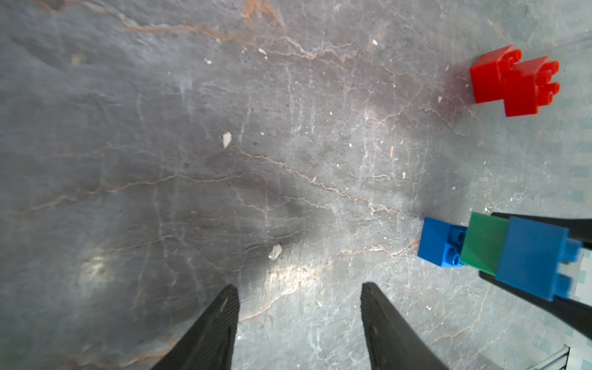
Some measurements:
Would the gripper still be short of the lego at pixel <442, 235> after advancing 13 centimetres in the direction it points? no
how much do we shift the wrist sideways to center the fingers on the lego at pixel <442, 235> For the lego at pixel <442, 235>: 11.1 centimetres to the right.
